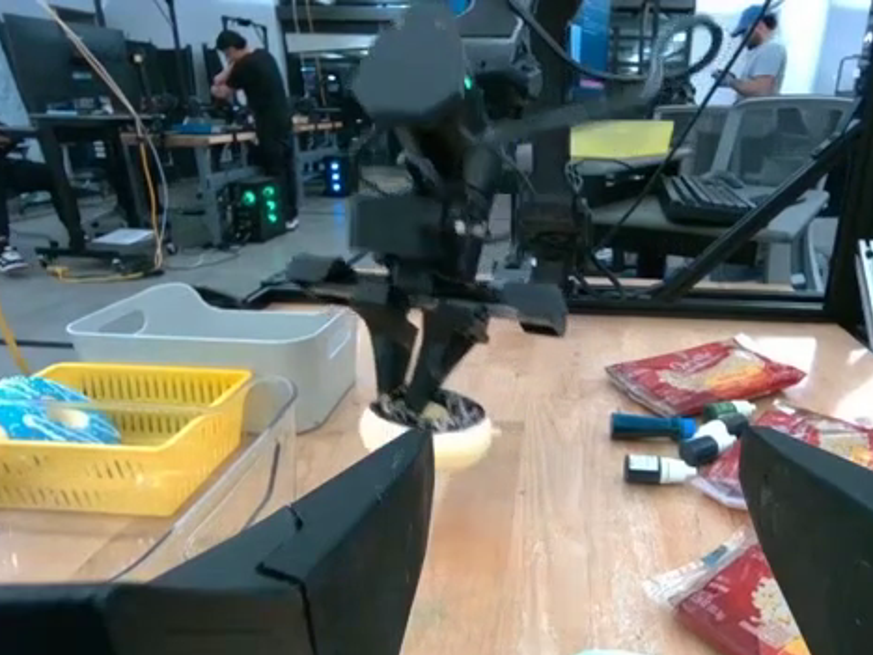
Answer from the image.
Query: If the donut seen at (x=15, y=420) were slid straight up to the top edge of the photo, would it still be in the left half?
Result: Yes.
Query: Suppose a fan blew on the donut from the side that faces away from the centre of the picture. Which way would it get pushed, right or left?
Result: Right.
Query: If the robot turns its camera a little to the left, does the yellow basket seen at (x=133, y=478) move toward the middle of the view?
Result: Yes.
